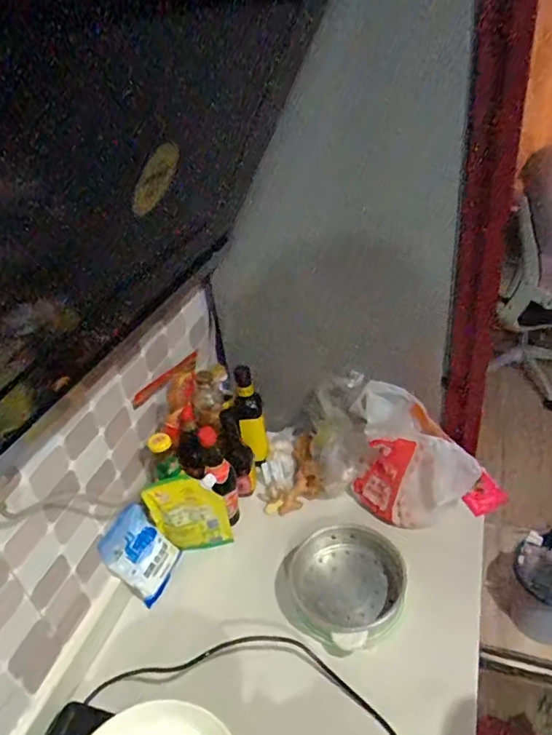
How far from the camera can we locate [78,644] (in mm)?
875

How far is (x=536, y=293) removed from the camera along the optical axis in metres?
1.921

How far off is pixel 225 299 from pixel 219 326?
0.089 metres

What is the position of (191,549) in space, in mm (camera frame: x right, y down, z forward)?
(-157, 337, 991)

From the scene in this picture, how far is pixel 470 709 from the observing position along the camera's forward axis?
0.757 meters

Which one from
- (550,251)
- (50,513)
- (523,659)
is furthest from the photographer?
(550,251)

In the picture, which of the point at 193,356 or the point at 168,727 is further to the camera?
the point at 193,356

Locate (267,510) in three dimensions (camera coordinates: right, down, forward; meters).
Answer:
(-0.016, 0.280, 1.052)

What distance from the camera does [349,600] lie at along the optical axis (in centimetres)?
92.9

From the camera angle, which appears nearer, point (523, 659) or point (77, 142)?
point (77, 142)

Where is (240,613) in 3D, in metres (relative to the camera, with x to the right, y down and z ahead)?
(-0.062, 0.436, 0.949)

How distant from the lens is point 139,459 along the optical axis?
942 millimetres

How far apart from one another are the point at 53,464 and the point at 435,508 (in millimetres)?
667

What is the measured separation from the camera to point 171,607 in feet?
3.027

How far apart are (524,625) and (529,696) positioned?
12.04 inches

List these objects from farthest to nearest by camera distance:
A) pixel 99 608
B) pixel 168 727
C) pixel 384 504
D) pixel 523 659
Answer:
1. pixel 523 659
2. pixel 384 504
3. pixel 99 608
4. pixel 168 727

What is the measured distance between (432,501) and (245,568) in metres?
0.368

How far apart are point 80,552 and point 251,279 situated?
0.549 meters

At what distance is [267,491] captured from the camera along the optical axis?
1.095 metres

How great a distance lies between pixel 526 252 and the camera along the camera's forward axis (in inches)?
66.79

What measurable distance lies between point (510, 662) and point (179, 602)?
102.2 centimetres

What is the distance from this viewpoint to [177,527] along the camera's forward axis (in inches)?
37.57
